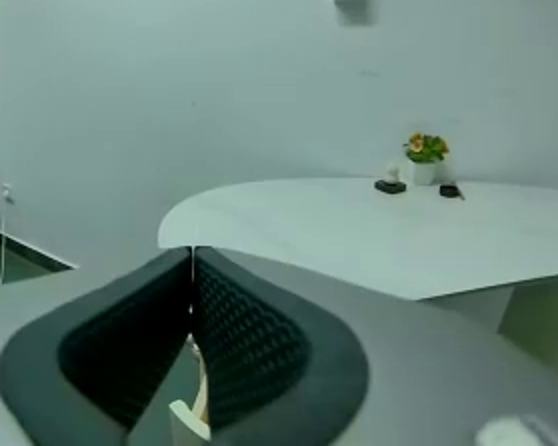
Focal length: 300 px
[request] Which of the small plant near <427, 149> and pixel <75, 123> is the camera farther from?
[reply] pixel <75, 123>
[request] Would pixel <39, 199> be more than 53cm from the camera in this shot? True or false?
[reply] true
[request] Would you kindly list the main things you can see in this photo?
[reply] Gripper, white table, potted flowers, small dark objects, wall
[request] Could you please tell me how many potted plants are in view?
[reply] One potted plant
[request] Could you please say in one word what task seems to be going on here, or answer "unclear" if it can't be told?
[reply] Unclear
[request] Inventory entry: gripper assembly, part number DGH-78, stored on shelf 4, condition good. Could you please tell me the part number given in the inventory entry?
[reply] DGH-78
